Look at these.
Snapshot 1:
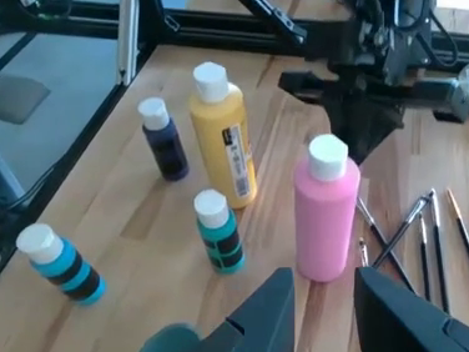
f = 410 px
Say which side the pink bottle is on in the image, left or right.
right

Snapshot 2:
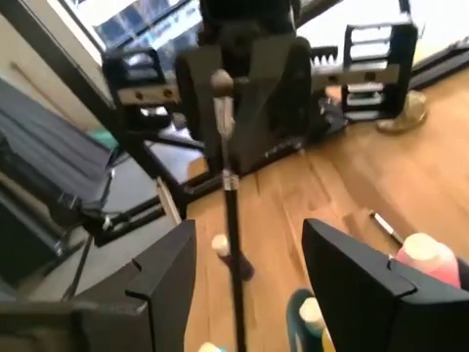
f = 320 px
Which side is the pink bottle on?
right

